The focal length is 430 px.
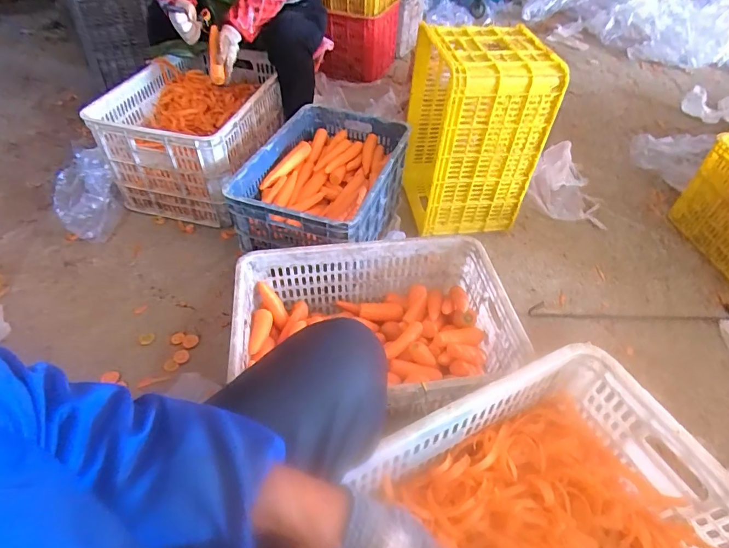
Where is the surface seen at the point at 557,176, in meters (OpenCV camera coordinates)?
(0.748, -0.376, 1.659)

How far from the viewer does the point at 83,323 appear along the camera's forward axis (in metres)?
1.128

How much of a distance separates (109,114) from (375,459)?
1.358 m

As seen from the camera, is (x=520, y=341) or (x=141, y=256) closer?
(x=520, y=341)

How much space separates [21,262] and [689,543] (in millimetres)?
1705

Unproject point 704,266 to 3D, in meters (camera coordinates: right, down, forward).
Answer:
(1.084, -0.025, 1.367)

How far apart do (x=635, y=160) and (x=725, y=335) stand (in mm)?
830

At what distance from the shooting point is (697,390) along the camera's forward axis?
39.96 inches

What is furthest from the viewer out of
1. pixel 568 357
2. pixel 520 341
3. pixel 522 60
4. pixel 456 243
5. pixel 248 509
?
pixel 522 60

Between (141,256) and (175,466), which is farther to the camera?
(141,256)

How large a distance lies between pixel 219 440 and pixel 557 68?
112.4 centimetres

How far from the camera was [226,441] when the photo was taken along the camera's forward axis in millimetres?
349

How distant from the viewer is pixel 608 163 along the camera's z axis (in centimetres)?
170.8

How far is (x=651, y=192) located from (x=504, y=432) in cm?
138.7

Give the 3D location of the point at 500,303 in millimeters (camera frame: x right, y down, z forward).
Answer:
(270, 59, 851)

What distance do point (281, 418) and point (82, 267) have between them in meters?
1.116

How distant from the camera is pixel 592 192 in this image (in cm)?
159.3

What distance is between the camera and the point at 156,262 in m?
1.297

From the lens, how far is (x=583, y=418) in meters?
0.764

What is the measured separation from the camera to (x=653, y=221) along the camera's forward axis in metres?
1.571

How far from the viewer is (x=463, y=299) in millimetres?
972

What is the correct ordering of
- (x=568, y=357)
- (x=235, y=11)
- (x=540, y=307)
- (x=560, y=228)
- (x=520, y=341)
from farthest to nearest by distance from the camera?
(x=560, y=228) → (x=235, y=11) → (x=540, y=307) → (x=520, y=341) → (x=568, y=357)
